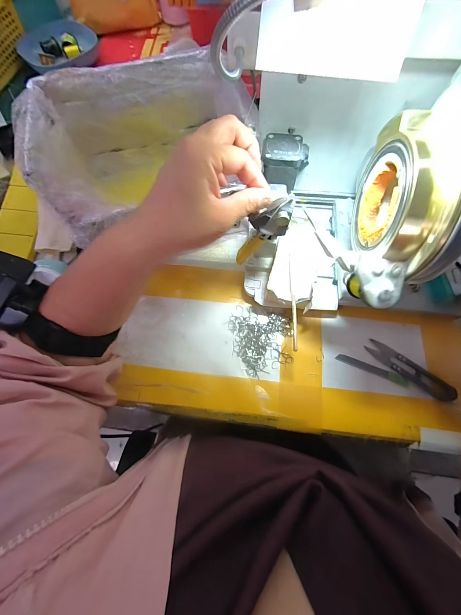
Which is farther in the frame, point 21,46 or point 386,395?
point 21,46

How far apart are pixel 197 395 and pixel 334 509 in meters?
0.163

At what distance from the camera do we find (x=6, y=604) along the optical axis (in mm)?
113

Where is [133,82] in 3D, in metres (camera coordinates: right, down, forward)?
(-0.115, -0.267, 0.301)

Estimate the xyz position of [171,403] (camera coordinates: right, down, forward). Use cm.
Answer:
(-6.8, 11.0, 29.3)

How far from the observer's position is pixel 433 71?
235 mm

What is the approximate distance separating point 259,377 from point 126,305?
0.549 feet

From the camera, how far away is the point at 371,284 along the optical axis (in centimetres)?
19.7

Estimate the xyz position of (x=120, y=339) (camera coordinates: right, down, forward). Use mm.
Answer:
(-137, 40, 316)

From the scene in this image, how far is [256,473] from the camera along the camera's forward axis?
0.735ft

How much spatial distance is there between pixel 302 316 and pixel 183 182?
0.217 meters

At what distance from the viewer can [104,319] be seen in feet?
0.716

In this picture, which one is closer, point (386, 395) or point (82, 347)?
point (82, 347)

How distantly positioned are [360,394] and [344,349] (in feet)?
0.176

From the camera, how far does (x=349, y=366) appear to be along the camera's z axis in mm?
299

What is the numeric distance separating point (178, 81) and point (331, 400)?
0.422 meters

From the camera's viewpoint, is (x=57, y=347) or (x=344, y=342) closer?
(x=57, y=347)

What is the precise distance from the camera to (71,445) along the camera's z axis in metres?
0.196

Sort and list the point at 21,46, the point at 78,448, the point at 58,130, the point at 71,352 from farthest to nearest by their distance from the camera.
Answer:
the point at 21,46 > the point at 58,130 > the point at 71,352 > the point at 78,448

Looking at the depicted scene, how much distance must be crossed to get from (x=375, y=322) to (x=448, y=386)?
100 mm

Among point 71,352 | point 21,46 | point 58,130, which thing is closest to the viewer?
point 71,352

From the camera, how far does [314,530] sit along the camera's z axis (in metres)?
0.187

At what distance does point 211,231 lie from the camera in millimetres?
186
